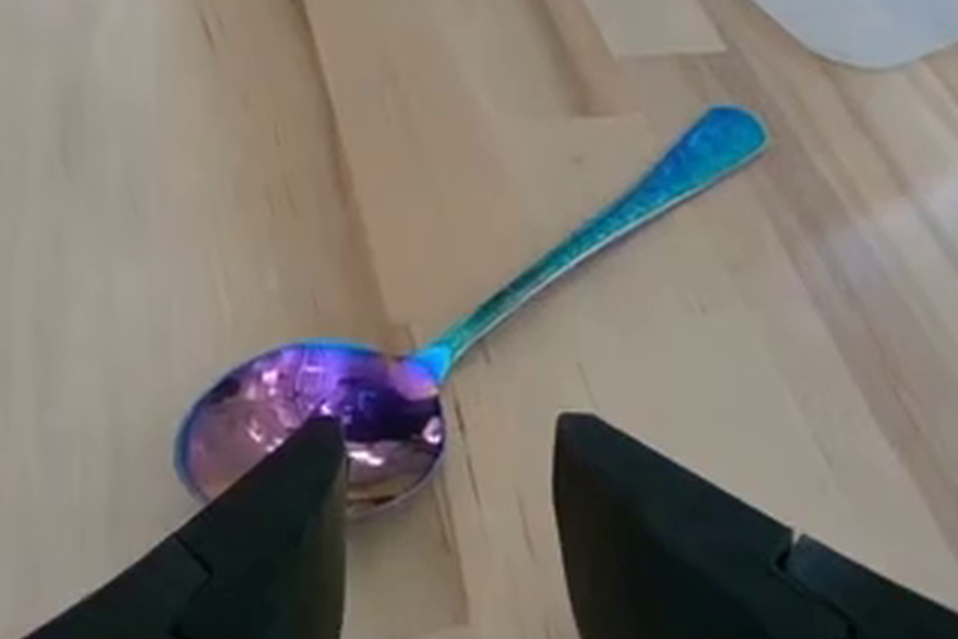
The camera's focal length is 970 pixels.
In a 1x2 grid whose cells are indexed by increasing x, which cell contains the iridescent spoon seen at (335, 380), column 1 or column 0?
column 0
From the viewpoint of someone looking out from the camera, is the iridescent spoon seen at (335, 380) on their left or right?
left
